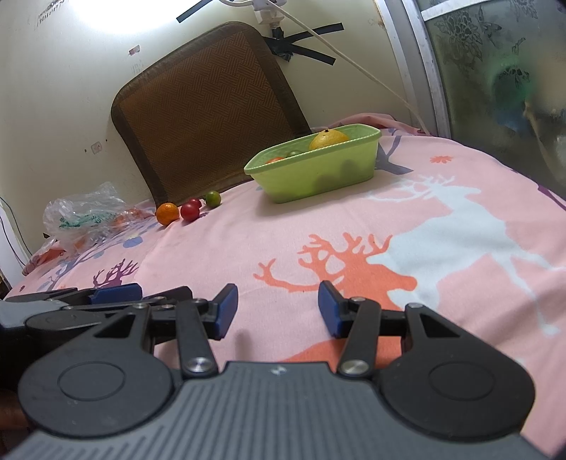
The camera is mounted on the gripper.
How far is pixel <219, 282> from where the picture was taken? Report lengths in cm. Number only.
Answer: 21.4
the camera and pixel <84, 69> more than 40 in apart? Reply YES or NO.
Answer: NO
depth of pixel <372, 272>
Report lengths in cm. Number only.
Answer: 16.4
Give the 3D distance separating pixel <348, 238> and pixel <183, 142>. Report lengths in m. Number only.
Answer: 0.455
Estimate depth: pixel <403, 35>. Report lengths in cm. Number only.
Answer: 40.6
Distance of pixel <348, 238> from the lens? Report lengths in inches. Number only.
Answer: 8.1
